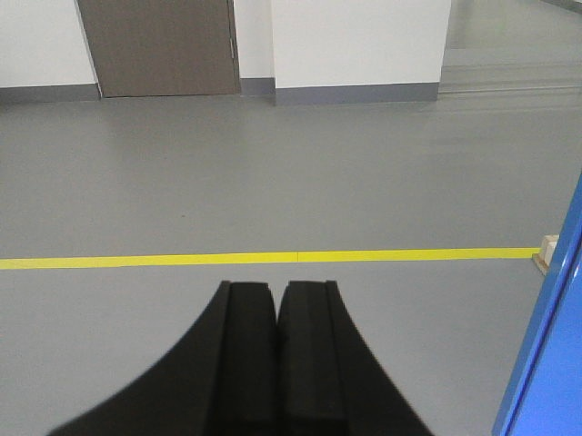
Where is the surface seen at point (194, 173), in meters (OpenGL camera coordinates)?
(-0.391, 0.109, -2.059)

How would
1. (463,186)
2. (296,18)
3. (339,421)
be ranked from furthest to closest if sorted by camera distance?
(296,18) → (463,186) → (339,421)

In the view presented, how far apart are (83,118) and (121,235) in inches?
53.78

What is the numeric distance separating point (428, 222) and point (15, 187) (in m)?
1.769

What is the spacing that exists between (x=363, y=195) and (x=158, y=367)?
1.766m

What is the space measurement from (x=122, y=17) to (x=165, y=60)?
13.42 inches

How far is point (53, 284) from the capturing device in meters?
1.457

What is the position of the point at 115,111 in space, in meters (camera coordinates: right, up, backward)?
(-1.021, 0.538, -2.814)

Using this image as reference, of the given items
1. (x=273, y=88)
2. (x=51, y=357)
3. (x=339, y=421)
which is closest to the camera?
(x=339, y=421)

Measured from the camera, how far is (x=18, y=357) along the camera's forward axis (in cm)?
121.4

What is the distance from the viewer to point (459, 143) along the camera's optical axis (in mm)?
2180

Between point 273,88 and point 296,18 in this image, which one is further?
point 273,88

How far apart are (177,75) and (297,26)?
2.878 feet

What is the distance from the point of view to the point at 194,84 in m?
2.948

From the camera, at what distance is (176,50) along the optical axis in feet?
9.321

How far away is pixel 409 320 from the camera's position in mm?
1253

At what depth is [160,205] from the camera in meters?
1.836

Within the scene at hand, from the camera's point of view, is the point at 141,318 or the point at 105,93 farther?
the point at 105,93

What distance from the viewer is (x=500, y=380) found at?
3.540 feet

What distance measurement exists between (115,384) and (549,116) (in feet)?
7.876

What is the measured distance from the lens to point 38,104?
299.2 cm

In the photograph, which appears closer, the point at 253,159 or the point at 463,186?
the point at 463,186

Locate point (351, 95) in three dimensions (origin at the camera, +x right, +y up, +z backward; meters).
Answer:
(0.429, 0.611, -2.701)
